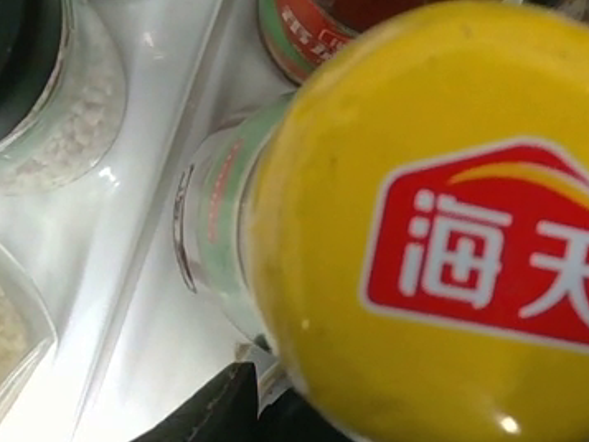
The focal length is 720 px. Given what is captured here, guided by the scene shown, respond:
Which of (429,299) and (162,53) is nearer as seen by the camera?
(429,299)

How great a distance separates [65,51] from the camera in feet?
0.466

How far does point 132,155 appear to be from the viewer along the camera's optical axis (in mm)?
233

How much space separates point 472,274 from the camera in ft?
0.149

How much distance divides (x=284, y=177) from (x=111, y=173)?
0.632 ft

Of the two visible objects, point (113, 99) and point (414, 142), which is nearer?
point (414, 142)

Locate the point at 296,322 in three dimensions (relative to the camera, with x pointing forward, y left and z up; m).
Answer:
(0.048, 0.000, -0.007)

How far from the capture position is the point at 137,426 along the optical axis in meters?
0.232

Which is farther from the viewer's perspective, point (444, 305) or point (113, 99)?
point (113, 99)

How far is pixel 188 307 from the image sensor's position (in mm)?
234

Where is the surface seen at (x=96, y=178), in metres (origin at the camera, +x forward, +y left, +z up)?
(0.231, 0.061, 0.013)

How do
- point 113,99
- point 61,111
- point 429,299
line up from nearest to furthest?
point 429,299 < point 61,111 < point 113,99

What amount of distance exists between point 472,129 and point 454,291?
10mm

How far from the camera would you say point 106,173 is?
0.232 m

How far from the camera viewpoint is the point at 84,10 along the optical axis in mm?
174

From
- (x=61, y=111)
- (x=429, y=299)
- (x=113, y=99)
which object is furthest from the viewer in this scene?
(x=113, y=99)

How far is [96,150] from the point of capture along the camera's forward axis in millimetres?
217

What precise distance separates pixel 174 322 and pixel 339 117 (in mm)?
195

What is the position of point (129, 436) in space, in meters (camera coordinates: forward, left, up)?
(0.232, 0.053, -0.070)

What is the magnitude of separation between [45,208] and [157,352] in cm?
5.7

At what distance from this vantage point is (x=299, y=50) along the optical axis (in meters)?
0.191

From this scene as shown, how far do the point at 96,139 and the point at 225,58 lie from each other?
5.1 centimetres
